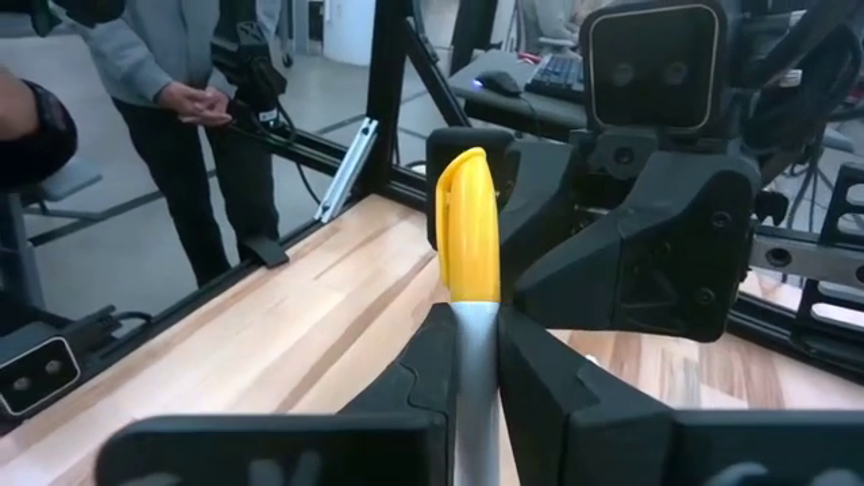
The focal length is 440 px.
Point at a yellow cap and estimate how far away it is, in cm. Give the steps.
Pixel: (466, 209)
Edges: (436, 225), (497, 225)
Span in the image = 497 - 436 = 61 px
Actual span ≈ 1.6 cm
Distance = focal length · actual span / span in the image = 440 · 1.6 / 61 = 11.5 cm
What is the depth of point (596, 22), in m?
0.16
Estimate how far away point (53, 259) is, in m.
1.75
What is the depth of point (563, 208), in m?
0.16
